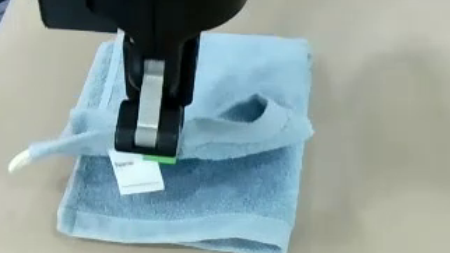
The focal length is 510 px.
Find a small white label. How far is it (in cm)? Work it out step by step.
Position in the image: (137, 174)
Edges: (115, 174), (158, 166)
Size in the image = √((158 − 115)² + (174 − 166)²) = 44 px
Actual size ≈ 2.9 cm
Depth = focal length × actual size / size in the image = 510 × 2.9 / 44 = 33.6 cm
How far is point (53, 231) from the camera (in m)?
0.352
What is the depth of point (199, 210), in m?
0.358
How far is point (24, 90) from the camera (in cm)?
41.8
